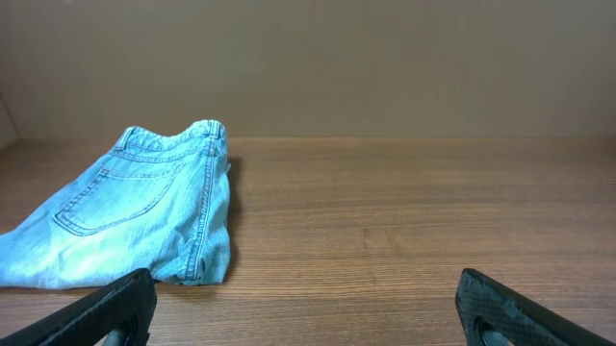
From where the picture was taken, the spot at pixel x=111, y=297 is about 7 cm away.
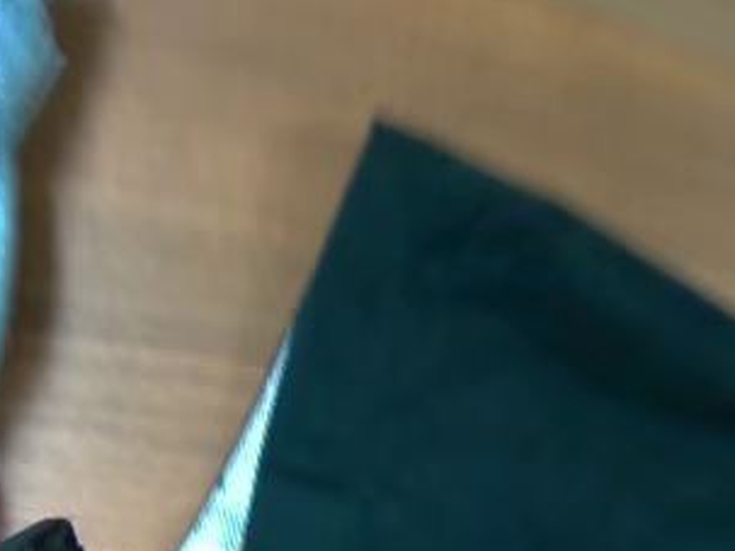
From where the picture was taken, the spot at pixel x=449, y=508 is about 33 cm away.
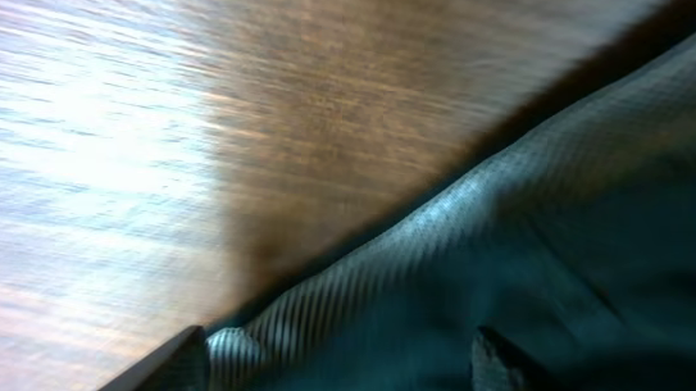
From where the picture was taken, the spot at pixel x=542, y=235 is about 9 cm away.
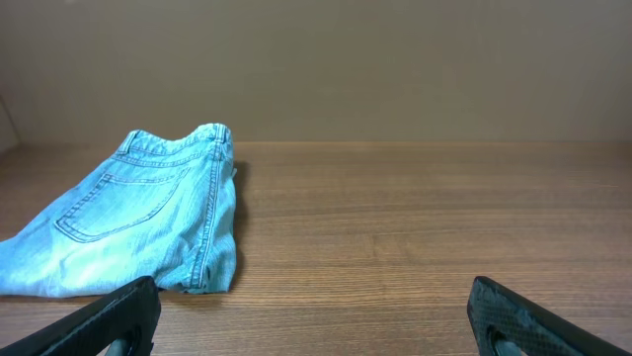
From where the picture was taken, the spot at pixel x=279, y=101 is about 58 cm away.
